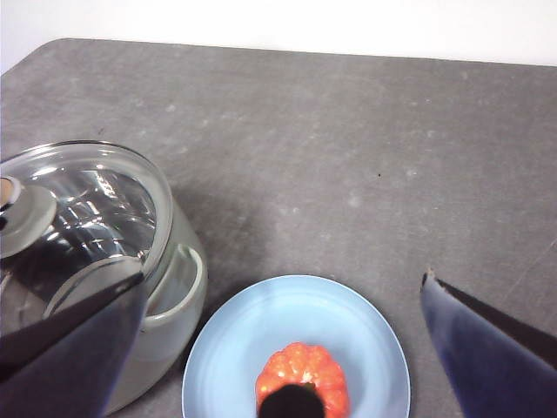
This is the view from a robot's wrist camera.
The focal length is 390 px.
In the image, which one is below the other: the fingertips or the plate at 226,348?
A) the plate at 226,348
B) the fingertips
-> A
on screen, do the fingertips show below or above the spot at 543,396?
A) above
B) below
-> A
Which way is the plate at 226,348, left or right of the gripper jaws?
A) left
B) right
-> A
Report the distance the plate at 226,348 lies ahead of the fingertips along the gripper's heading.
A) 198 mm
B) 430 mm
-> A
